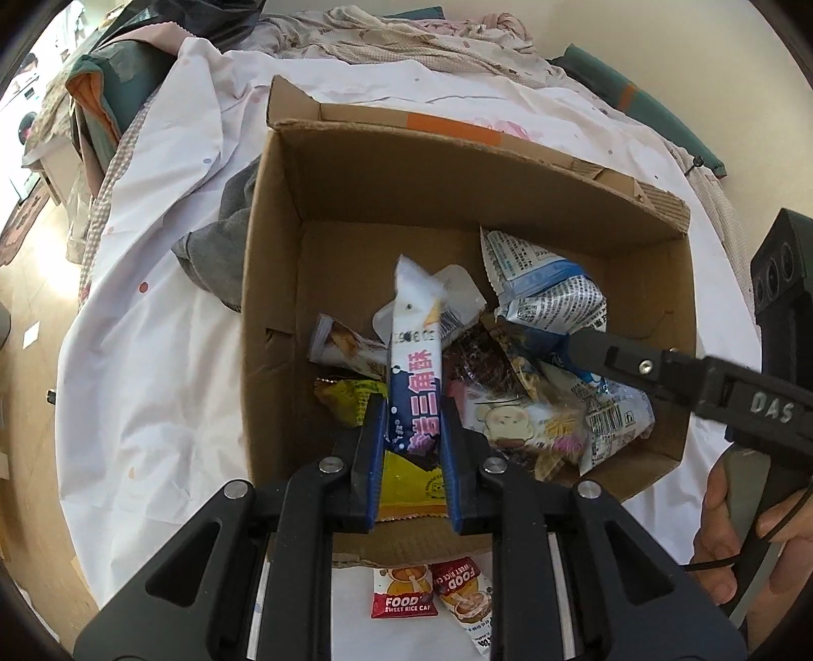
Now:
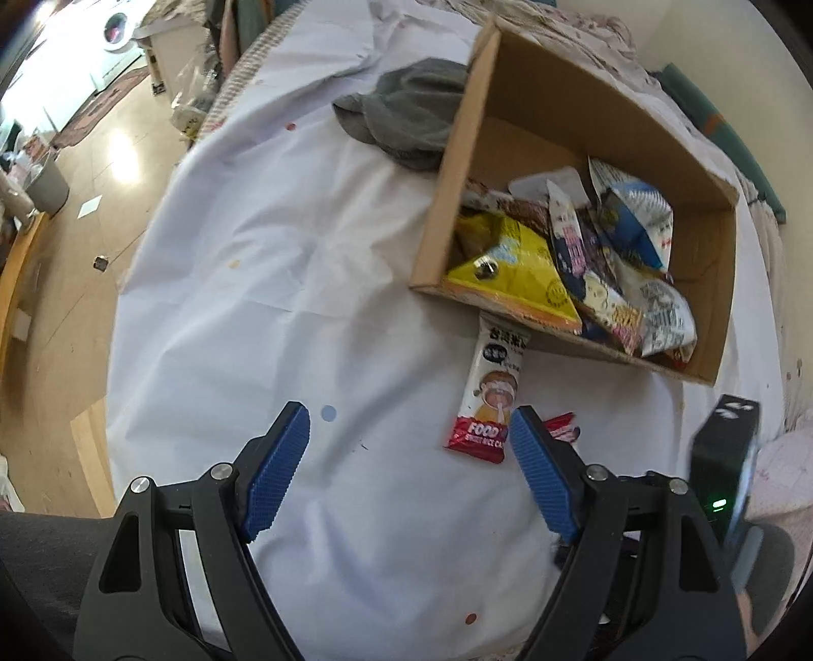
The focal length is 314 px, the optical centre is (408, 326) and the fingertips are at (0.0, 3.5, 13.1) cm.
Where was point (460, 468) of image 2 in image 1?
[395, 625]
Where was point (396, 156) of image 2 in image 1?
[238, 311]
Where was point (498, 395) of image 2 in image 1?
[406, 569]
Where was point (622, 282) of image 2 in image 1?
[546, 389]
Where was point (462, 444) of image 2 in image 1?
[385, 614]
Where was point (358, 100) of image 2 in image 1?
[185, 247]
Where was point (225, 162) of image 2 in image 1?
[94, 351]
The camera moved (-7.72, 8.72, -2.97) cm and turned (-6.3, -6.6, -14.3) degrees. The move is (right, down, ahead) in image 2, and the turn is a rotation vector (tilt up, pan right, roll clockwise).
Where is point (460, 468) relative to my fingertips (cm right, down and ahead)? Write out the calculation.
In image 1: (395, 625)
Lens distortion: too large to triangulate
Depth by eye ≈ 19.3 cm
Right of the camera ≈ 3.5 cm
Down from the camera ≈ 9.5 cm
From the fingertips = (right, down, depth) - fingertips = (3.5, 9.5, 19.3) - (0.0, 3.5, 13.1) = (3.5, 6.0, 6.2) cm
Would closing now pinch that exact spot? no
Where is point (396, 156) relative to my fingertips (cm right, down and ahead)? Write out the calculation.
In image 1: (238, 311)
Lens distortion: too large to triangulate
Depth by eye ≈ 24.9 cm
Right of the camera ≈ -1.1 cm
Down from the camera ≈ -15.0 cm
From the fingertips = (right, down, depth) - fingertips = (-1.1, -15.0, 24.9) - (0.0, 3.5, 13.1) = (-1.1, -18.5, 11.8) cm
Would closing now pinch that exact spot? no
